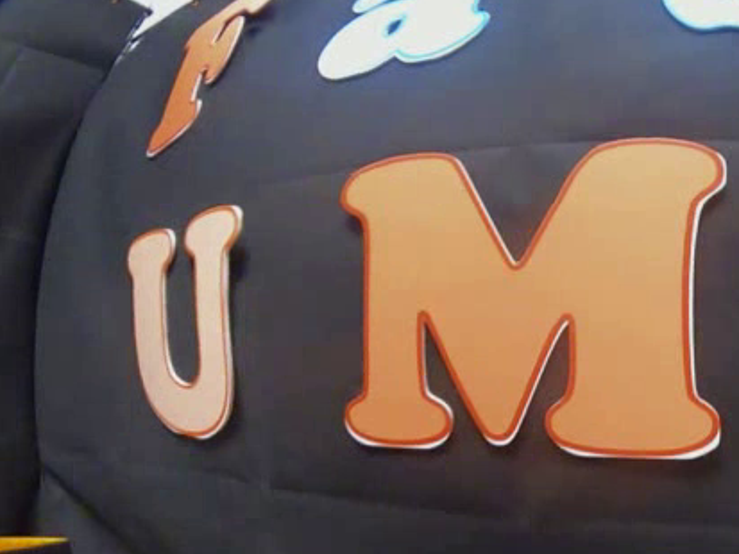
Please report the distance between the lens and the surface at (457,302). Use millimeters. Digits only.
=> 513
How far off is the surface at (562,385) from whoever took this picture (millimeters)? Digits only.
=> 463
Give me the depth of the surface at (394,251). Use millimeters. Digits only.
=> 549
Which is the far one, the surface at (487,522) or the surface at (362,16)?
=> surface at (362,16)
How far from the camera would you say the surface at (301,261) is (millimeters)? Digits only.
=> 617
Compute the norm of the vector from the surface at (487,522) to the surface at (394,251). Use millimeters. Digits only.
=> 306
What is the true 3D distance from the surface at (457,302) to the surface at (362,16) (millimeters)? Digits only.
=> 432
